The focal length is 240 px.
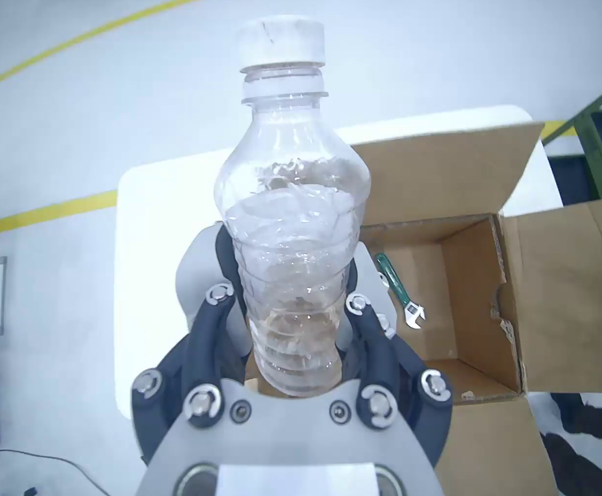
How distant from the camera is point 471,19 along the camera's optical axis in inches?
49.12

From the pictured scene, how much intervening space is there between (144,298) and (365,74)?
1.463 metres

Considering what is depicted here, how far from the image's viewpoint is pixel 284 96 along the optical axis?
82mm

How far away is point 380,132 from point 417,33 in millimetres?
1317

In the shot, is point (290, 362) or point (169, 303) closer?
point (290, 362)

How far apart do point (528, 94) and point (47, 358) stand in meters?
2.938

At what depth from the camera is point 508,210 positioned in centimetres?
46.4

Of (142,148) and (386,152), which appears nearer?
(386,152)

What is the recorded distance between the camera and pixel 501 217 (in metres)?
0.317

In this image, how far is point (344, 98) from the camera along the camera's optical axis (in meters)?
1.222

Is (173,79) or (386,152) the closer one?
(386,152)

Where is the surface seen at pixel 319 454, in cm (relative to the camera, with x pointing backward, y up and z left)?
(-5.0, -4.6, -0.4)

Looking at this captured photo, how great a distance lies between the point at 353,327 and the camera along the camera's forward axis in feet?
0.292

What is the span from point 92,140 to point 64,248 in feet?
2.236

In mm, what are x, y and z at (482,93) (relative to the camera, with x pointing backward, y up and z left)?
(-1162, 804, -946)

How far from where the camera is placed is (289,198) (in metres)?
0.087

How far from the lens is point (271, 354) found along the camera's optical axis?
0.445 ft

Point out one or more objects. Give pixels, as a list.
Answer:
- clear bottle (292, 182)
